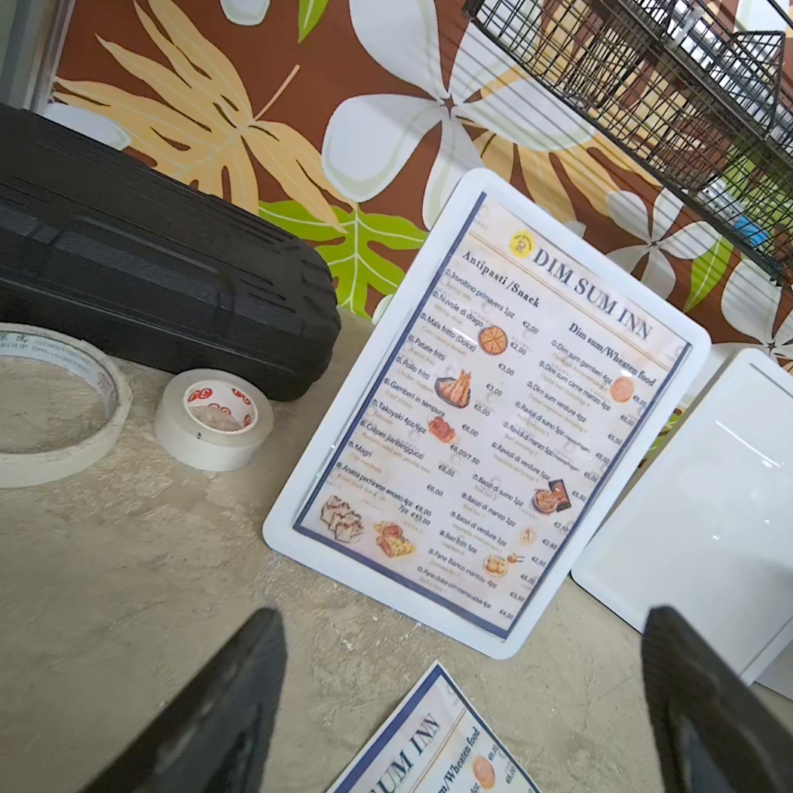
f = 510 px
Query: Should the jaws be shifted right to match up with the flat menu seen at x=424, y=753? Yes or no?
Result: No
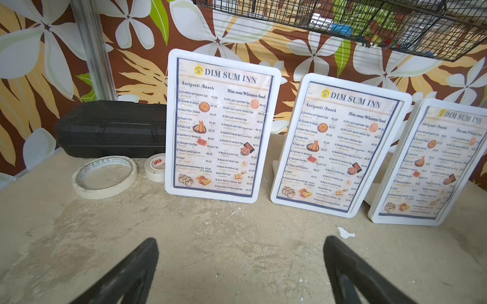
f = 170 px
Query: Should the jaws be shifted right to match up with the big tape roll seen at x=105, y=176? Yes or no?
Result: No
